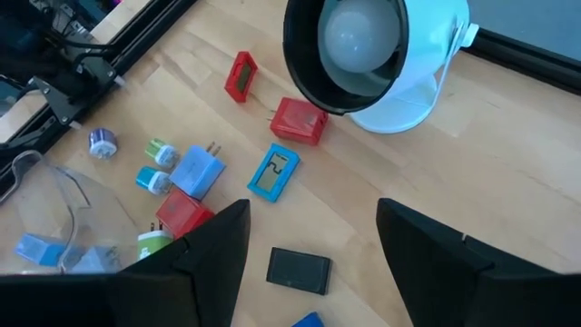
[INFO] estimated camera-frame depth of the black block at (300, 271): 293 mm.
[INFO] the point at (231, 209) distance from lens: 96 mm.
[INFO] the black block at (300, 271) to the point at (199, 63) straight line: 363 mm.
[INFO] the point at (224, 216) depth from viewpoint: 89 mm.
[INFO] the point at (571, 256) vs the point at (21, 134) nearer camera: The point at (571, 256).
